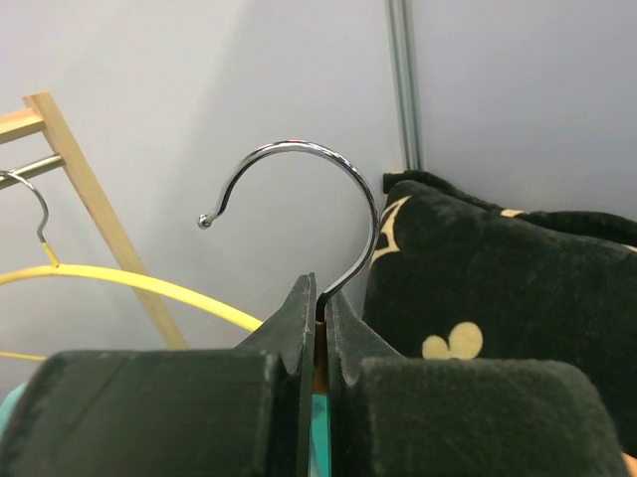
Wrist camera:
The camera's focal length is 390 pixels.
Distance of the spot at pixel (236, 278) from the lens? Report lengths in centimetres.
About 62.7 centimetres from the camera.
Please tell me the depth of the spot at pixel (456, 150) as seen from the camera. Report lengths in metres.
That's 0.685 metres.
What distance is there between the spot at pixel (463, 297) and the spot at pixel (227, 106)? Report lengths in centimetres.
Close to 41.2 centimetres.
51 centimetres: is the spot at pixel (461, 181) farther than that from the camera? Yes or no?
Yes
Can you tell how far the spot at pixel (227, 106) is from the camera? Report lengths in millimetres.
It's about 543 millimetres away.
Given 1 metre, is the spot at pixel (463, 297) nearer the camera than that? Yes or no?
Yes
